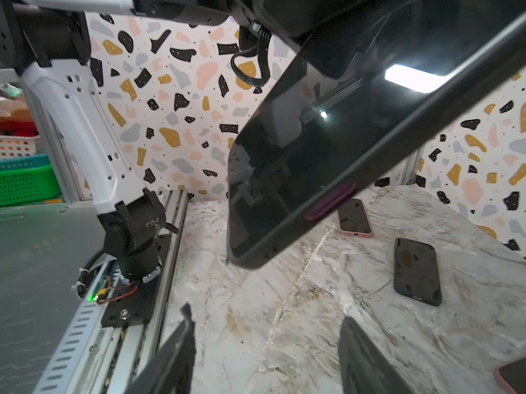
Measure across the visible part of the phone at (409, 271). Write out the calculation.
Real size ≈ 8.0 cm
Edges: (394, 271), (438, 272)
Apparent size = √((438 − 394)² + (272 − 271)²) = 44 px
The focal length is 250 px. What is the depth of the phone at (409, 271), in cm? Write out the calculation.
Distance = focal length × real size ÷ apparent size = 250 × 8.0 ÷ 44 = 45.5 cm
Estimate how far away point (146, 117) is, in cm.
65.3
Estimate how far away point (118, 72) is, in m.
0.602
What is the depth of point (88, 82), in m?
0.343
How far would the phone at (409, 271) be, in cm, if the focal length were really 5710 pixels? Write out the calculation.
Distance = focal length × real size ÷ apparent size = 5710 × 8.0 ÷ 44 = 1038.2 cm
